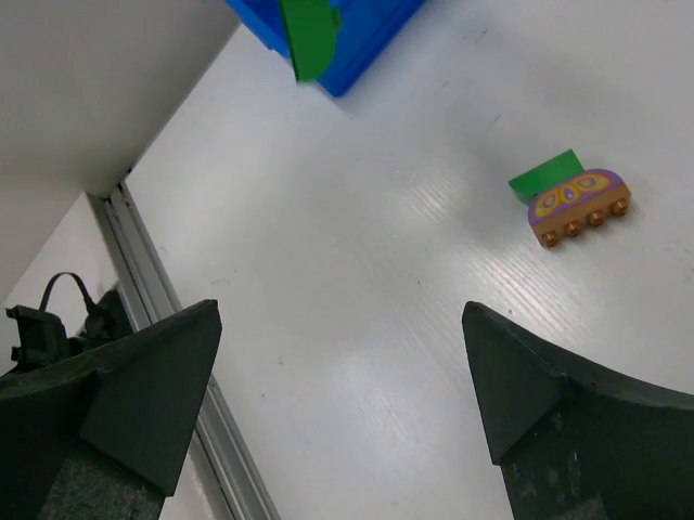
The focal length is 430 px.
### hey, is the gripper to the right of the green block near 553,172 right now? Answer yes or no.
No.

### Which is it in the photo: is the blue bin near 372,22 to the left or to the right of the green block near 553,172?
Left.

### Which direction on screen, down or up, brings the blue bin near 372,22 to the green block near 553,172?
Down.

